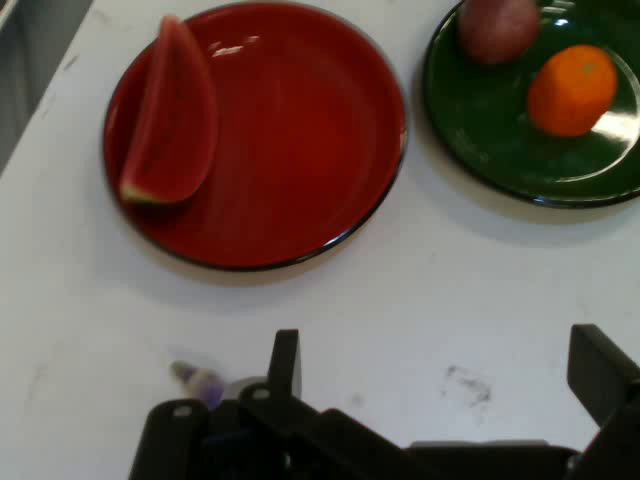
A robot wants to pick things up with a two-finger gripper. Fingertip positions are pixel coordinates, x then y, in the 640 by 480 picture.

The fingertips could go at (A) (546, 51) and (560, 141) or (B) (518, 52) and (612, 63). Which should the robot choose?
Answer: A

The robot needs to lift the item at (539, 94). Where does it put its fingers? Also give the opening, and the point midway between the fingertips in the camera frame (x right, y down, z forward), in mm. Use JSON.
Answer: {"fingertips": [[522, 75], [618, 117]], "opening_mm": 84, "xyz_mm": [204, -118, 501]}

